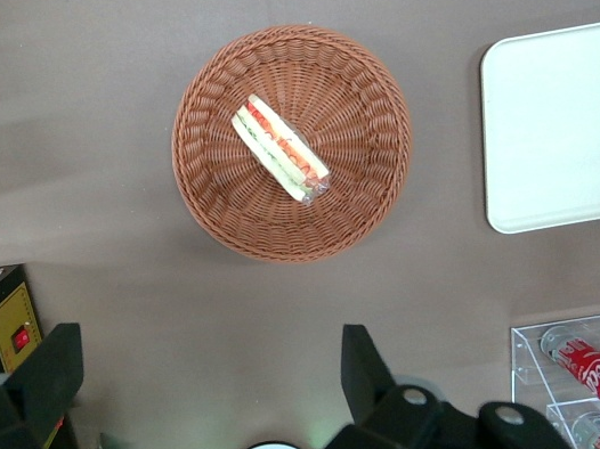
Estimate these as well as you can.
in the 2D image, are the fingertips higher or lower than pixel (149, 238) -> Lower
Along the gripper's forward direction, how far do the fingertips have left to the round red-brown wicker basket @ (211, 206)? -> Around 16.3 inches
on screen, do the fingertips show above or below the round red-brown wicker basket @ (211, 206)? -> Below
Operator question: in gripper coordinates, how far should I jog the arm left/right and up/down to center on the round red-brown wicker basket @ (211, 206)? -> Left 1.3 inches, then down 1.6 inches
